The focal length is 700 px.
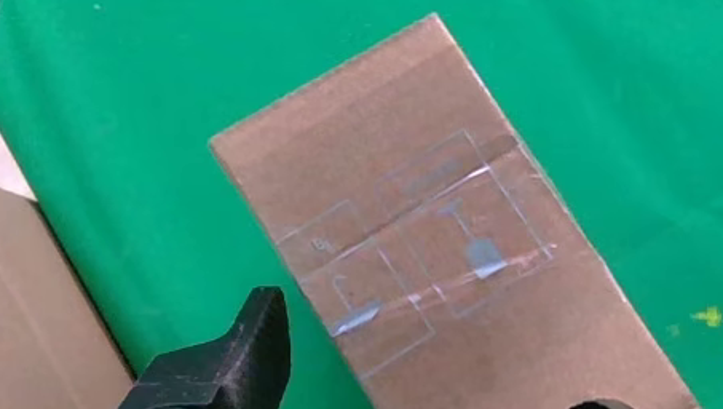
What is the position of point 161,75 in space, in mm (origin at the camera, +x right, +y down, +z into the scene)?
(-100, -65, 384)

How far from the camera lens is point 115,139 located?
380 millimetres

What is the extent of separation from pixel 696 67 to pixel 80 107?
32.6 centimetres

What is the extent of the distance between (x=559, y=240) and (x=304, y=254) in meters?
0.048

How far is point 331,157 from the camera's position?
13.5 cm

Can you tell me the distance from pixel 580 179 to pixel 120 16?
25.4cm

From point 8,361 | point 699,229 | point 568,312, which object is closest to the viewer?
point 568,312

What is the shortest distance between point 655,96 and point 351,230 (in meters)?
0.292

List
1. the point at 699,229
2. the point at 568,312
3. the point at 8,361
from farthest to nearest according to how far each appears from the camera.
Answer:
the point at 699,229 > the point at 8,361 > the point at 568,312

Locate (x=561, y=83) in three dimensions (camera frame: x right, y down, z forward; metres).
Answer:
(0.108, -0.065, 0.371)

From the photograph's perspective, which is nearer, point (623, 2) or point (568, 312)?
point (568, 312)

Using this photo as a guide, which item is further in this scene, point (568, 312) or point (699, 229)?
point (699, 229)

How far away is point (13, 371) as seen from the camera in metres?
0.263

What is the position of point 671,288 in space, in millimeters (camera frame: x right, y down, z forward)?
(166, 44, 351)

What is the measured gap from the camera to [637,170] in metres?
0.361

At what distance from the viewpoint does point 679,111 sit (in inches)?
14.35

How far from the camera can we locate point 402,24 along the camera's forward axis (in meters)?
0.380

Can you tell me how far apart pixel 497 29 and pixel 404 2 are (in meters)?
0.051

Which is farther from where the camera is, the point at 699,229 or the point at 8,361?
the point at 699,229

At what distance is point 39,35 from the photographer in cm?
39.1

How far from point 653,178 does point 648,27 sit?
8.3 cm

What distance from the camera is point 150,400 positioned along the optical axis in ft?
0.386

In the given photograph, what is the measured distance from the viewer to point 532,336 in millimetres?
127
